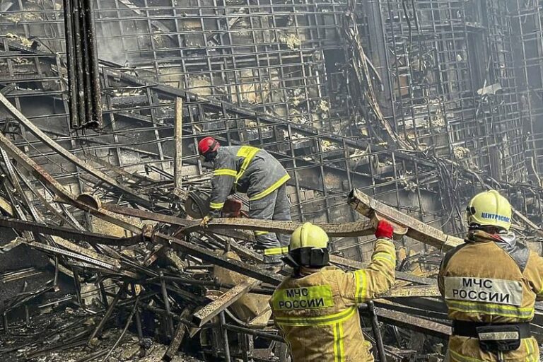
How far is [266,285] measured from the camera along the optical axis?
14.8 feet

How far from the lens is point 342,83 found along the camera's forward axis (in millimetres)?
14055

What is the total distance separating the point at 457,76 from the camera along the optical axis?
1653cm

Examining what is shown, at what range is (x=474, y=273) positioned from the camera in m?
2.72

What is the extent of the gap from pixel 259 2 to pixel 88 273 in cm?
924

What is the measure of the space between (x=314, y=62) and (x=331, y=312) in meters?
11.6

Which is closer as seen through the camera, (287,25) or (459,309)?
(459,309)

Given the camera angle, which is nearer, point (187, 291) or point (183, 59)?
point (187, 291)

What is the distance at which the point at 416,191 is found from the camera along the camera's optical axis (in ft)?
41.0

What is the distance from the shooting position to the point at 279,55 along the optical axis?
43.0 feet

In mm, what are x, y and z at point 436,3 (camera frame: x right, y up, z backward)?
(5237, 5618, -15914)

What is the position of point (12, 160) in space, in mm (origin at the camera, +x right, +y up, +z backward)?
(-3585, 289, -6941)

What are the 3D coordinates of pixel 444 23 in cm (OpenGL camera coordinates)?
(552, 502, -1602)

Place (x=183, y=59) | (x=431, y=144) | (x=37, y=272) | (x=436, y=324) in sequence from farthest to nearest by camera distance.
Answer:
(x=431, y=144) → (x=183, y=59) → (x=37, y=272) → (x=436, y=324)

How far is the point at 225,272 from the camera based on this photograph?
16.5ft

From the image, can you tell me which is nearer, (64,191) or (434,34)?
(64,191)

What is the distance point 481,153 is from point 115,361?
13.8 m

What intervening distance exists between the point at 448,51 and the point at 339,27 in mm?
4291

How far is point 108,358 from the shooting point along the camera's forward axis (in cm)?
526

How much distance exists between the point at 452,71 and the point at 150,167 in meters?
11.4

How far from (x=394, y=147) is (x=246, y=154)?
8174 millimetres

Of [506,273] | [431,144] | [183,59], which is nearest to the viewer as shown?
[506,273]

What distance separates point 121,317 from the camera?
6.01 metres
